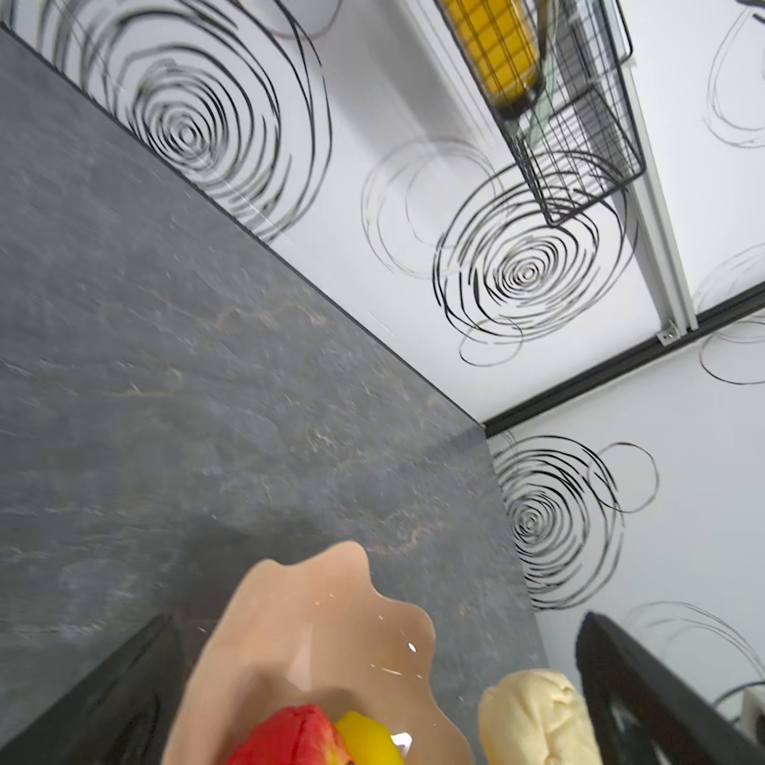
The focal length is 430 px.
<question>In this picture, the strawberry is left of the gripper or right?</question>
<answer>left</answer>
<question>After a 1.2 in push forward along its pointing axis, is the end effector still shy of the strawberry?</question>
<answer>Yes.</answer>
